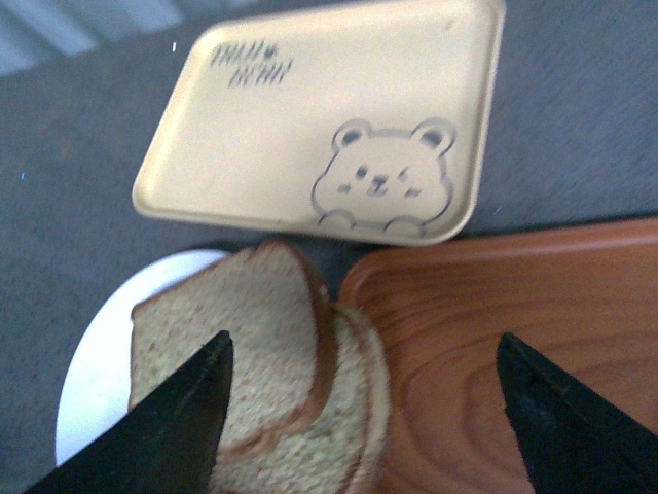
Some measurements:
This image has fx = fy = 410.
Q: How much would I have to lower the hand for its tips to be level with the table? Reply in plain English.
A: To bring its tips level with the table, the hand must descend 16.2 cm.
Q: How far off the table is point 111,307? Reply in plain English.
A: Point 111,307 is 2.5 cm above the table.
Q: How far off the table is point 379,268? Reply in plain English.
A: Point 379,268 is 0.0 cm above the table.
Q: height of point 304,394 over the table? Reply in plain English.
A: Measured up from the table, point 304,394 is at 7.8 cm.
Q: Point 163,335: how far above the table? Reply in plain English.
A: Measured up from the table, point 163,335 is at 6.9 cm.
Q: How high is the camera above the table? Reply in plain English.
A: The lens's height over the table is 26.0 cm.
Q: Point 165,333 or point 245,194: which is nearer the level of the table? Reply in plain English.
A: Of point 165,333 and point 245,194, point 245,194 is lower.
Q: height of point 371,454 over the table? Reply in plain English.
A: Relative to the table, the height of point 371,454 is 6.3 cm.
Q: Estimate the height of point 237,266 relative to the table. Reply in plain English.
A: Relative to the table, the height of point 237,266 is 7.0 cm.
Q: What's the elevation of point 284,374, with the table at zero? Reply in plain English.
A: Measured up from the table, point 284,374 is at 7.6 cm.
